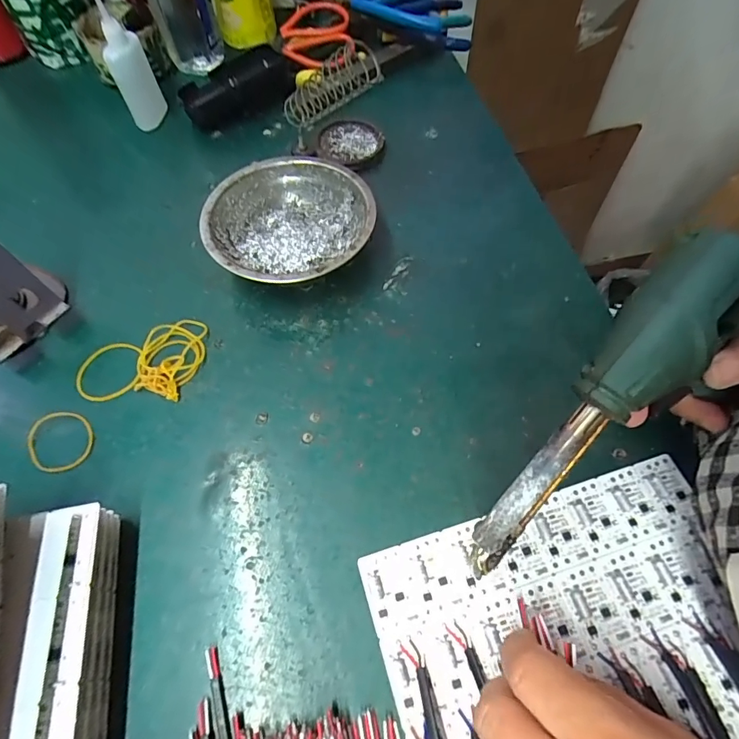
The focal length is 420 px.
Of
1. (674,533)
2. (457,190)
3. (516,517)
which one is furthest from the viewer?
(457,190)

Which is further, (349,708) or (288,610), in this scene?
(288,610)

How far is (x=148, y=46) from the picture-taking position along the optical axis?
419 mm

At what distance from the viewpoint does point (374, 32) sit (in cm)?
43.2

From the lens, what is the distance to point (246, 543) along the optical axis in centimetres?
24.6

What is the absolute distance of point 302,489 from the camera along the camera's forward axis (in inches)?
10.26

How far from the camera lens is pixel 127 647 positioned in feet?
0.723

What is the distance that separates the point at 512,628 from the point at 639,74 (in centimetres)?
82.1

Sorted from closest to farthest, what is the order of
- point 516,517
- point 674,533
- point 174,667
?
point 516,517, point 174,667, point 674,533

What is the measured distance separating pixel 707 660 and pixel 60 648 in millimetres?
314

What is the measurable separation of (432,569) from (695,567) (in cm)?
14.6

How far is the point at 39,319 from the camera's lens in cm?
30.4

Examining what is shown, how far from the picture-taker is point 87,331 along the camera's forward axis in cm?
31.7

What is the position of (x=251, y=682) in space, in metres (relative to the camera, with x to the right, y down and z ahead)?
(-0.060, 0.159, 0.215)

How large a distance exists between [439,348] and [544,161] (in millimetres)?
609

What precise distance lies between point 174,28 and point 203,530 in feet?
1.569

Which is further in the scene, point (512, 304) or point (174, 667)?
point (512, 304)

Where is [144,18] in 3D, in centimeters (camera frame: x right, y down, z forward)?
(-21.9, -34.2, 41.2)

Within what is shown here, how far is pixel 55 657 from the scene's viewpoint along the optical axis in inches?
7.56

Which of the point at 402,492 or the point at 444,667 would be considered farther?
the point at 402,492

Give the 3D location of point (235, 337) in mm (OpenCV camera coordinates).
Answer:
(-99, -24, 312)

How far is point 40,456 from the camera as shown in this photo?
0.873ft

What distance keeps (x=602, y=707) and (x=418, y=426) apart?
0.161 m
